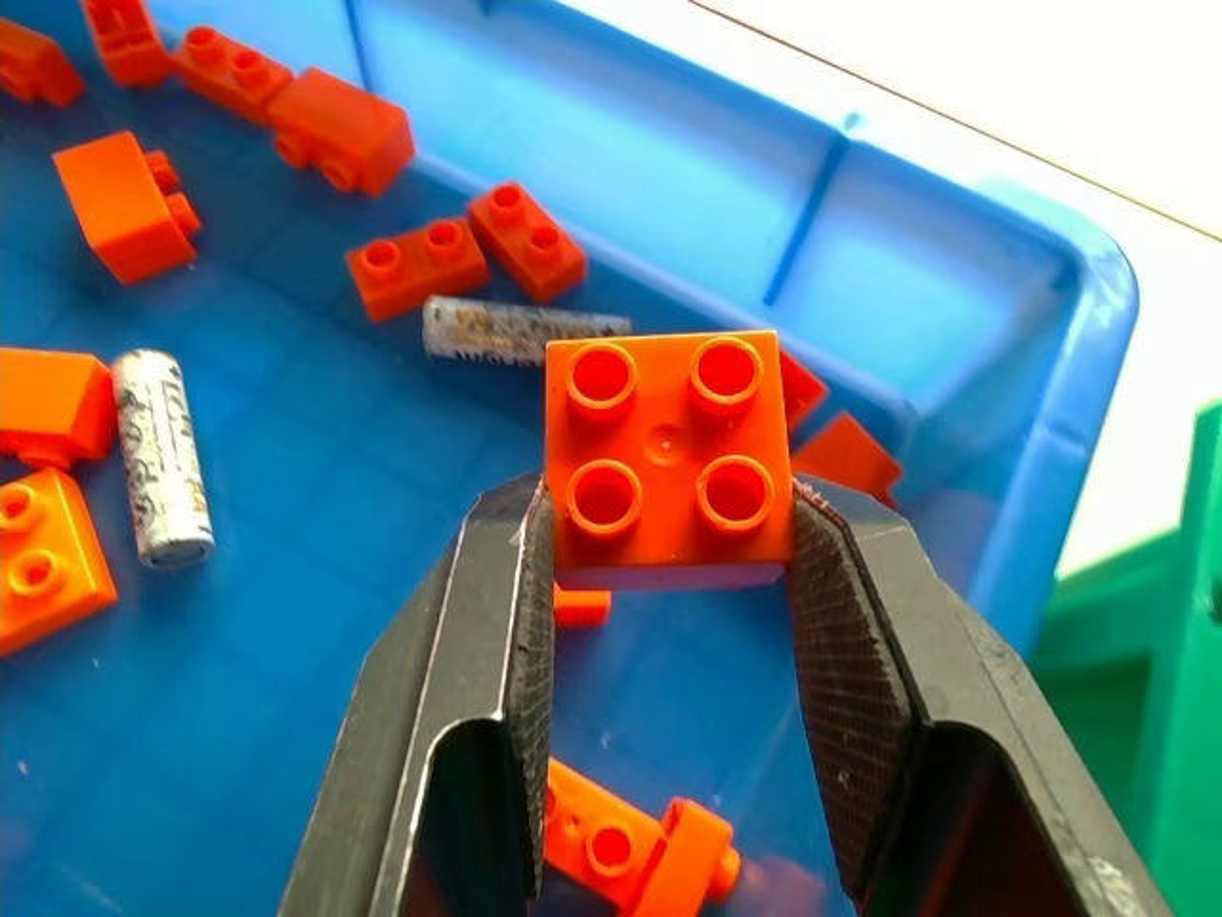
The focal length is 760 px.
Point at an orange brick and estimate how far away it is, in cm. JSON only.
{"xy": [669, 449], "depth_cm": 9.9}
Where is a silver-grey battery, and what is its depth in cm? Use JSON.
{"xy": [167, 497], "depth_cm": 15.1}
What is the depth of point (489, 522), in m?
0.078
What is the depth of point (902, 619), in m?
0.064
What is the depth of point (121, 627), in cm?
15.1
